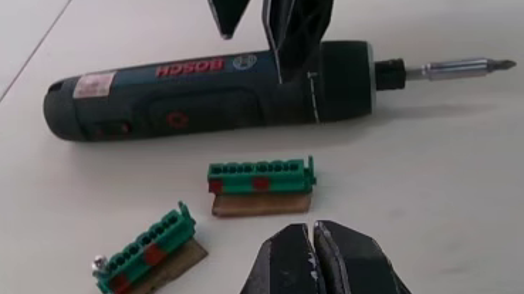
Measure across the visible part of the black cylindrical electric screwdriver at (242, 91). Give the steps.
Actual size ~ 21.7 cm
Edges: (46, 117), (494, 60)
Size in pixels = sqrt((494 - 46)**2 + (117 - 60)**2) = 452 px
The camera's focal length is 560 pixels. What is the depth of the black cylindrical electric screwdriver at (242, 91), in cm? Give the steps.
Distance = focal length * actual size / size in pixels = 560 * 21.7 / 452 = 26.9 cm
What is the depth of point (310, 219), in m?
0.228
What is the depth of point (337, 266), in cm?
7.7
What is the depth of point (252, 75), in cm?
25.2
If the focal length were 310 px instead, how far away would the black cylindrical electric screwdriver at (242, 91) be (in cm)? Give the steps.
Distance = focal length * actual size / size in pixels = 310 * 21.7 / 452 = 14.9 cm
